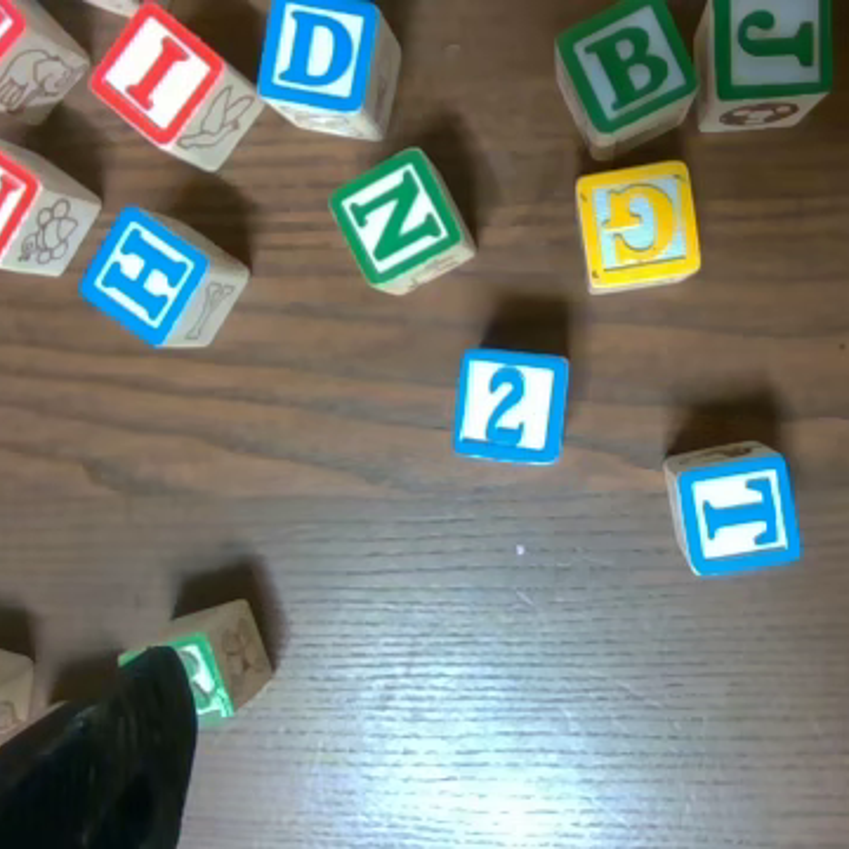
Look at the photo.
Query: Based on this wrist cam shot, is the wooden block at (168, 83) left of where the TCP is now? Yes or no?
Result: yes
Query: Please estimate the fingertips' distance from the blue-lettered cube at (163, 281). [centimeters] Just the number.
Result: 17.3
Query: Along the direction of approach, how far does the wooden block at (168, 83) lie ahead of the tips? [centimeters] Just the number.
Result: 15.9
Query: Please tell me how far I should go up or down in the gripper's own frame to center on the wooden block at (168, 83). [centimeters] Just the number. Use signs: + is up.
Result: 6.9
